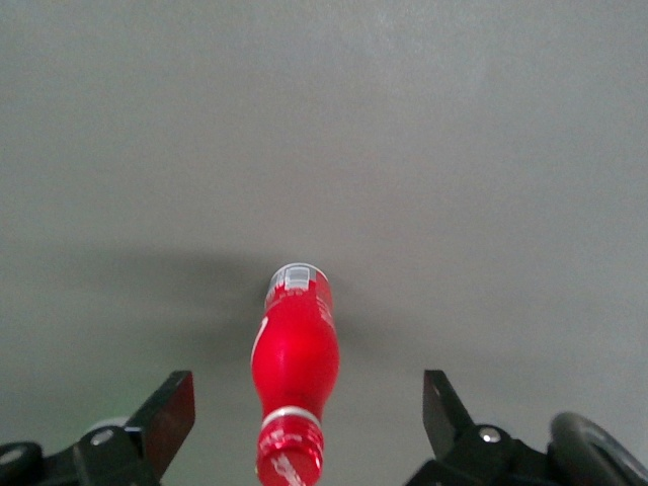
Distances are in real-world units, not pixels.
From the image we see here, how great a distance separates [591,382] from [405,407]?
18.6 cm

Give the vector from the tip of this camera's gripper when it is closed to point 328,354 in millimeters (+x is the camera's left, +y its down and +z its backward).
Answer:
(-10, 5, -49)

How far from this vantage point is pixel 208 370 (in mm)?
342

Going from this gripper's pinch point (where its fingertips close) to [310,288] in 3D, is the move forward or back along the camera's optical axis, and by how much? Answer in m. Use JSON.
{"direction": "forward", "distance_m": 0.115}

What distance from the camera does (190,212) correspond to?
30.5cm

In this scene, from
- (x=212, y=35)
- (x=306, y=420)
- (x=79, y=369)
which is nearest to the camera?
(x=306, y=420)

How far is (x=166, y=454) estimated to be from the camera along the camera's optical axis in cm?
11.9

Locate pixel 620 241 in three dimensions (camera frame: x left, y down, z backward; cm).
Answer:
(-25.7, -0.2, -34.0)

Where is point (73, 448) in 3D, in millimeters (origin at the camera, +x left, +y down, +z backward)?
(64, 51, -96)

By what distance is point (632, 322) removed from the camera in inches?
14.31

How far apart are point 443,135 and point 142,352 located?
0.309 metres

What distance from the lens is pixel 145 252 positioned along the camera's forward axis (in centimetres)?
31.1

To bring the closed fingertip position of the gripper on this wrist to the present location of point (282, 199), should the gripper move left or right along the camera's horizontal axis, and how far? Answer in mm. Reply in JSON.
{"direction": "left", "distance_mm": 26}

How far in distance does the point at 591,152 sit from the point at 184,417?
0.349 metres

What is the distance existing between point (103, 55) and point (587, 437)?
0.460 metres

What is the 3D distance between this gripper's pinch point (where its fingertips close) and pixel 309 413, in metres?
0.024

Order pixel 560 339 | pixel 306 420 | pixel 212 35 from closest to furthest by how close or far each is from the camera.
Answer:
pixel 306 420 < pixel 212 35 < pixel 560 339

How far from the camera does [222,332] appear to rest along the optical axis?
13.15 inches

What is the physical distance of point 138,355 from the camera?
334mm

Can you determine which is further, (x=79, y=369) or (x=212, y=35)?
(x=79, y=369)

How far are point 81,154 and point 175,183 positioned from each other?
0.231 feet

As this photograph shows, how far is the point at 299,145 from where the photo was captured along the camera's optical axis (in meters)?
0.298

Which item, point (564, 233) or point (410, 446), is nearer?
point (564, 233)

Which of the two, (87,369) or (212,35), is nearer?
(212,35)

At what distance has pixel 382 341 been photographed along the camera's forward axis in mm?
348

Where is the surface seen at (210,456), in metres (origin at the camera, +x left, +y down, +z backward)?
(0.112, 0.201, -0.366)

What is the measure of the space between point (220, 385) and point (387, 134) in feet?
0.849
